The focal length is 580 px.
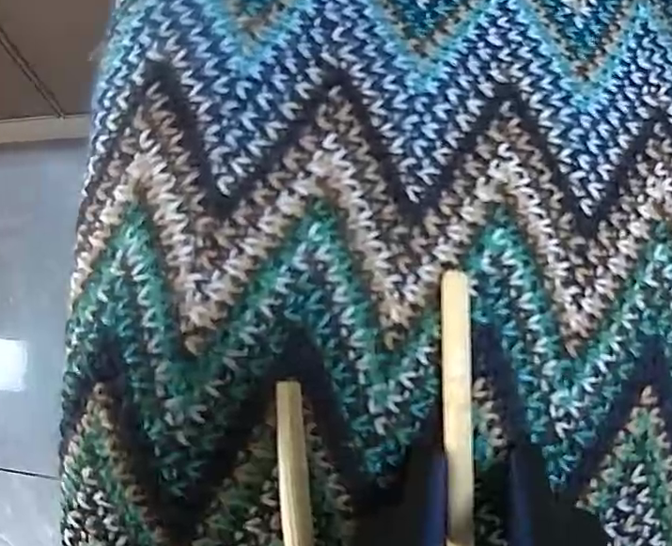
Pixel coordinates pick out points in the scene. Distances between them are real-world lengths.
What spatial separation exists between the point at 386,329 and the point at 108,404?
0.062 metres

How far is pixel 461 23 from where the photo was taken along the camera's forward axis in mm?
138

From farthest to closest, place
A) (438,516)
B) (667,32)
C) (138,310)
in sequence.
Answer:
(667,32)
(138,310)
(438,516)

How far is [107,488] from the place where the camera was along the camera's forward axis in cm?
11.1

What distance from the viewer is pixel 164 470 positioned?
4.42 inches

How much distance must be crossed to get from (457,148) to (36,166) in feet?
2.162

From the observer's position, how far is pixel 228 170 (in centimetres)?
12.3

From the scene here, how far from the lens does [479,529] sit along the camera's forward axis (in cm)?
11.3

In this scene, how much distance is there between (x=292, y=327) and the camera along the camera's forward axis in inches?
4.72

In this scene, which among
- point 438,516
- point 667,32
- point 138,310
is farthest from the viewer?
point 667,32

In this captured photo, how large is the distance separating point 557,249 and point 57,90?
0.539m

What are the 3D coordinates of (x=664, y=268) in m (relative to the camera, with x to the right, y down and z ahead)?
(0.079, -0.002, 0.124)

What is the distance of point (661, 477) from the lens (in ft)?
0.375

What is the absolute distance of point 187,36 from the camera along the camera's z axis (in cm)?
12.7

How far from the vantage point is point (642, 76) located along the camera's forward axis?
0.136 metres

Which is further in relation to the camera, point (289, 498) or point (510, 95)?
point (510, 95)

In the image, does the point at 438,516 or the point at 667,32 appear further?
the point at 667,32

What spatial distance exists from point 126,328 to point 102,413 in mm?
19

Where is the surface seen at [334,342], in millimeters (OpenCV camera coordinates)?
(-1, 14, 121)

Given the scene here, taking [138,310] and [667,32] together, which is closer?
[138,310]

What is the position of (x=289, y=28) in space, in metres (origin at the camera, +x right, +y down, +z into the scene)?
(-0.014, -0.058, 0.131)

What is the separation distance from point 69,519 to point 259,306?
66 mm

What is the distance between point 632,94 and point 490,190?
2.05 inches
